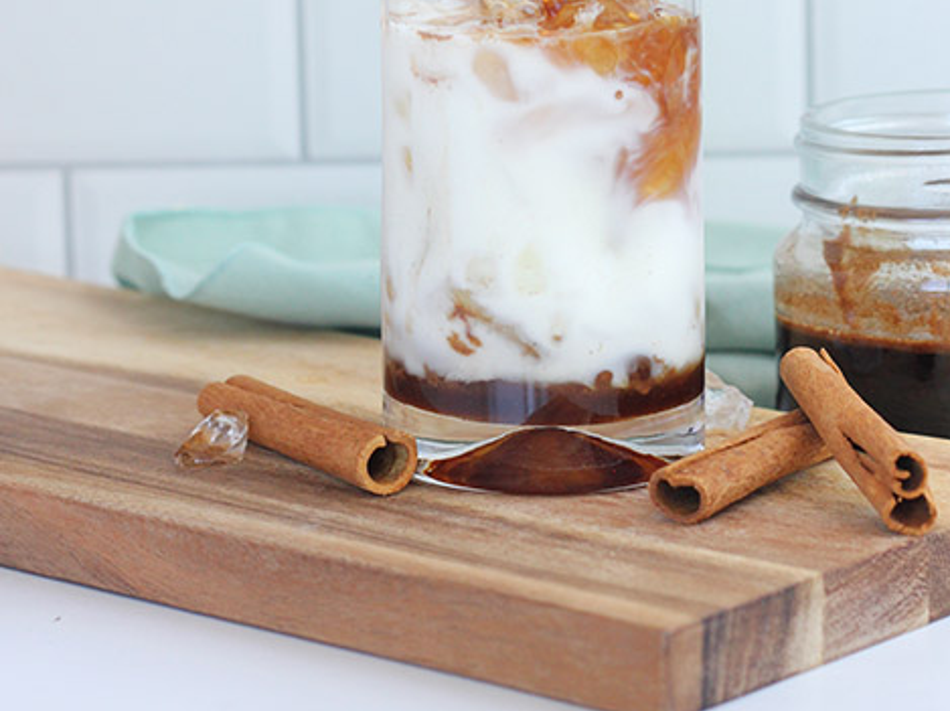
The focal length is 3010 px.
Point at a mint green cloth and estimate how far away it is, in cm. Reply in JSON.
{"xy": [345, 276], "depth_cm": 85.4}
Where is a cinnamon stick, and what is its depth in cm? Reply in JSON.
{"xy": [317, 434], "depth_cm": 71.0}
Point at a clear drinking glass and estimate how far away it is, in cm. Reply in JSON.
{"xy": [543, 171], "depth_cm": 69.4}
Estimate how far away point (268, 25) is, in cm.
106.2
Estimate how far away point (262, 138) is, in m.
1.07
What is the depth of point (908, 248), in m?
0.75
